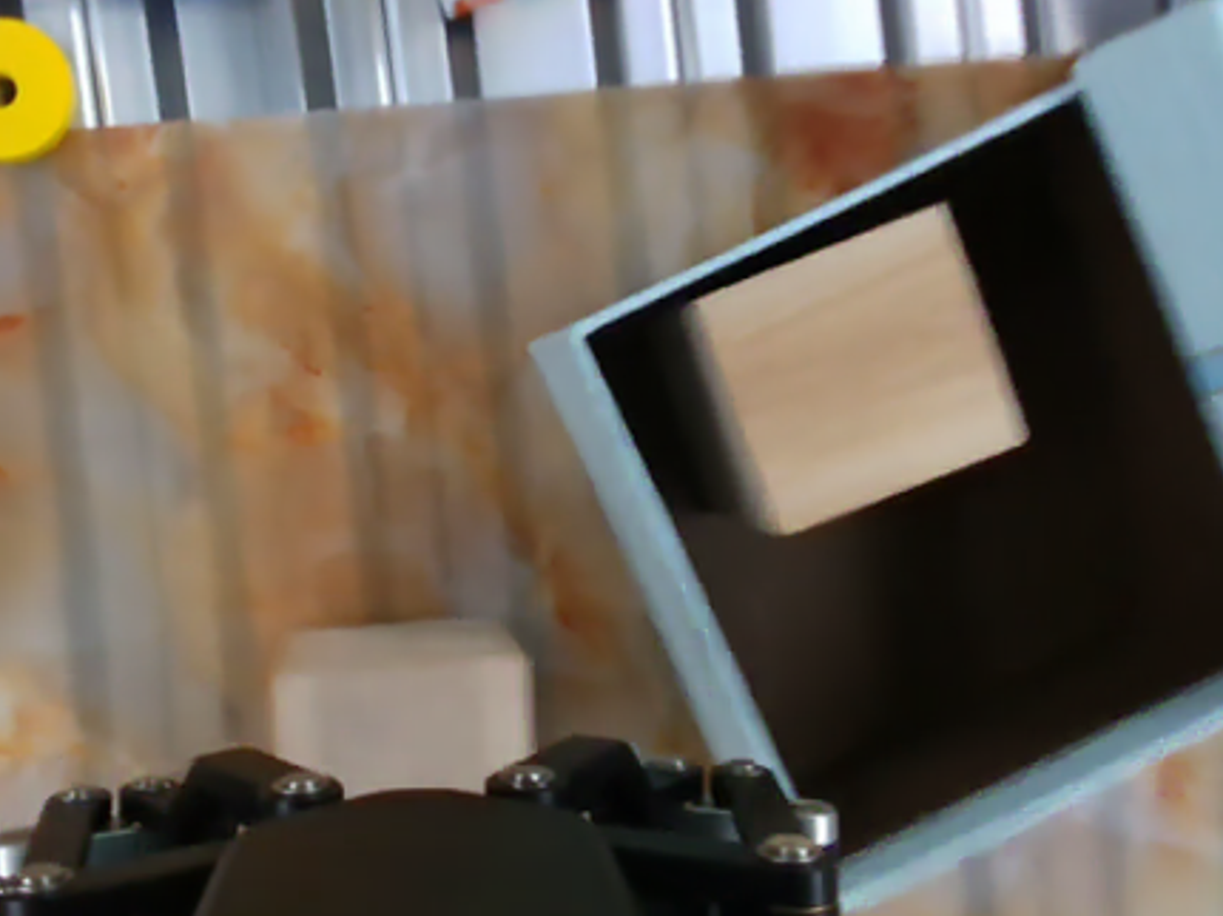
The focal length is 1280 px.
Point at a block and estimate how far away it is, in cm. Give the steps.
Position in the image: (863, 402)
Edges: (721, 423), (985, 323)
Apparent span = √((985 - 721)² + (423 - 323)²) = 282 px
Physical span ≈ 6.3 cm
Depth = focal length × physical span / apparent span = 1280 × 6.3 / 282 = 28.6 cm
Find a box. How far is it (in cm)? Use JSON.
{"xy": [959, 652], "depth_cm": 34.6}
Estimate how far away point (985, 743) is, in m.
0.321
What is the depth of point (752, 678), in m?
0.349
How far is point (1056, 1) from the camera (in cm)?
35.6
